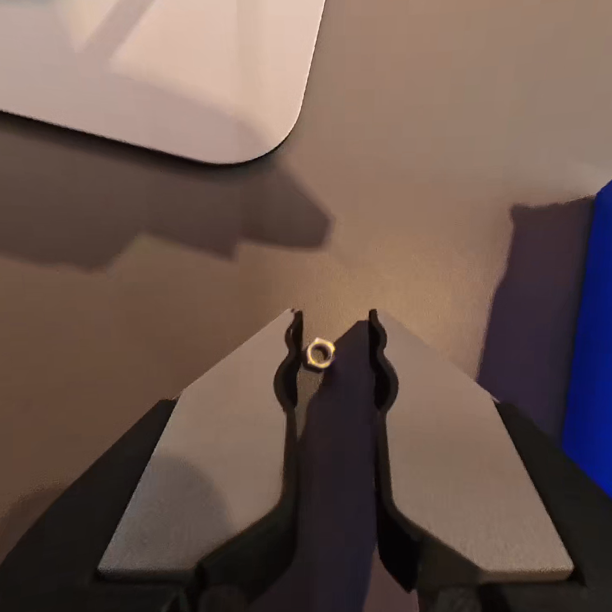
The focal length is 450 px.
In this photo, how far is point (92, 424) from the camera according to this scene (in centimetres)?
14.5

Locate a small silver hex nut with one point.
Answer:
(319,353)

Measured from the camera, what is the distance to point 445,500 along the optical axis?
0.225 ft

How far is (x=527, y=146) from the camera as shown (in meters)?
0.182

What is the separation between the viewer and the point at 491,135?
18.2 centimetres

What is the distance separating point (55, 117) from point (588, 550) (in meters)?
0.189

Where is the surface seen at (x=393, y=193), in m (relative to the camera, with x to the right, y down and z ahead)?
(0.034, -0.041, 0.173)

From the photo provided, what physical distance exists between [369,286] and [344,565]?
9.6 centimetres

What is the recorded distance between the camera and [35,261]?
0.157m

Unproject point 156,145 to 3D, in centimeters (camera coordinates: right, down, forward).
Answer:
(-4.9, -5.3, 16.6)

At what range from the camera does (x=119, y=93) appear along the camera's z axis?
0.169m

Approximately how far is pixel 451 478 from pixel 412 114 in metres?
0.150

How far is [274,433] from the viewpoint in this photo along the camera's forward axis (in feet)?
0.279

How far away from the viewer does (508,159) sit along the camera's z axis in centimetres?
18.0
